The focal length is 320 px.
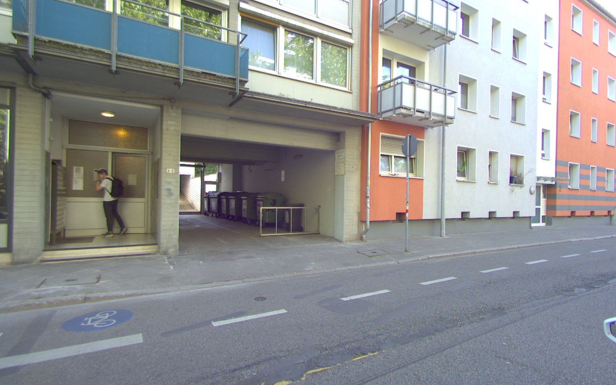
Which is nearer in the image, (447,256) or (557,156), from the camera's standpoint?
(447,256)

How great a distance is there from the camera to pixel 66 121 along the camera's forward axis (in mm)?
8528

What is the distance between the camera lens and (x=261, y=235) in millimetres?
10275

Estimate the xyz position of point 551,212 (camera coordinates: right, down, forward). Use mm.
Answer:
(12938, 1045, 16966)

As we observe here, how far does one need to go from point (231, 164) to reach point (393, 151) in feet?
35.6

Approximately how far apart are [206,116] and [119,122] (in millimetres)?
2799

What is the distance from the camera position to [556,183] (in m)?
16.9

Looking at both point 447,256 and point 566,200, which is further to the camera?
point 566,200

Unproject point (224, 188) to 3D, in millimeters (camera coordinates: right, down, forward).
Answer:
(-5278, -239, 20229)

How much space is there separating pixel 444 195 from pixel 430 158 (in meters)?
1.57

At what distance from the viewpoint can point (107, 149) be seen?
898cm

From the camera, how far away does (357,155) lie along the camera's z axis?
1030 cm

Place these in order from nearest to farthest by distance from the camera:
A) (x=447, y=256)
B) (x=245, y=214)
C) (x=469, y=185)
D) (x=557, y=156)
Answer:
1. (x=447, y=256)
2. (x=469, y=185)
3. (x=245, y=214)
4. (x=557, y=156)

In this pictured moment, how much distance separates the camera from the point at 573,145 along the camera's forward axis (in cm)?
1787

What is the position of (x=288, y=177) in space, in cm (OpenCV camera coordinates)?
(-81, -61, 1361)

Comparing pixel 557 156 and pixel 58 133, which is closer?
pixel 58 133

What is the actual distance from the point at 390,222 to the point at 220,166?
44.3 ft

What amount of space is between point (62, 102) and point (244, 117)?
414 cm

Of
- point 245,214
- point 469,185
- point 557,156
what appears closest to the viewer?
point 469,185

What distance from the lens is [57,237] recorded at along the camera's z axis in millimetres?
7934

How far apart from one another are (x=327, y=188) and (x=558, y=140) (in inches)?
556

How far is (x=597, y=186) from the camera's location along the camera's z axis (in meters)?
19.6

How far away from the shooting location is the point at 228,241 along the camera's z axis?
8.96m
